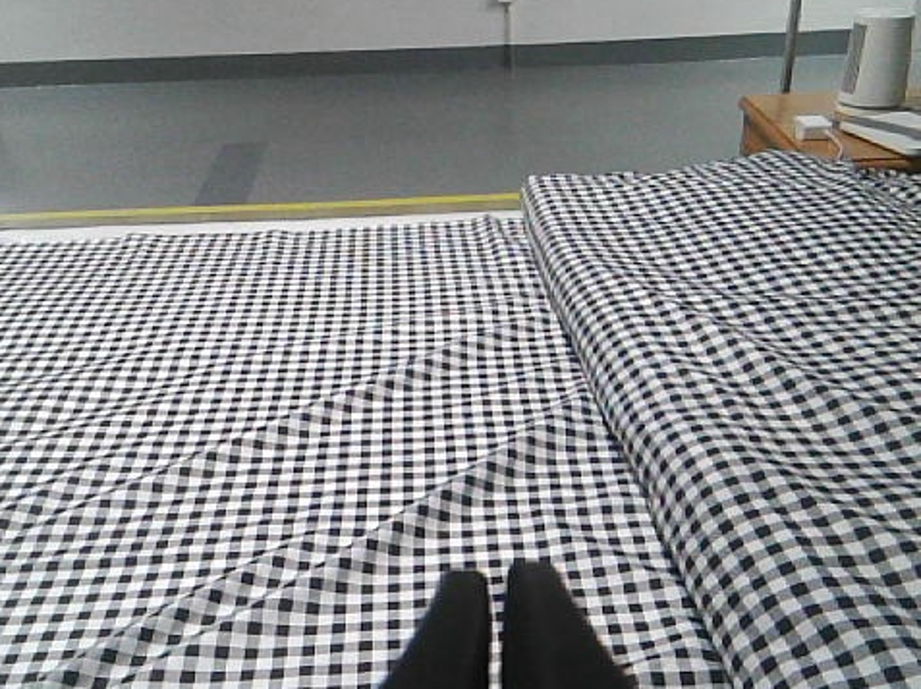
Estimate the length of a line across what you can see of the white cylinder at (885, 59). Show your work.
Real size ≈ 11.8 cm
Edge pixels: (849, 54), (910, 63)
Apparent size = √((910 - 849)² + (63 - 54)²) = 62 px
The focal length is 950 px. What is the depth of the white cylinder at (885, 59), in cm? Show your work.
Distance = focal length · real size / apparent size = 950 · 11.8 / 62 = 180.8 cm
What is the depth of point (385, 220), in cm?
151.0
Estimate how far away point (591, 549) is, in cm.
80.8
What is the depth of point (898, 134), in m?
1.782
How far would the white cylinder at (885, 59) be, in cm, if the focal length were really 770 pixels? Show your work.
Distance = focal length · real size / apparent size = 770 · 11.8 / 62 = 146.5 cm
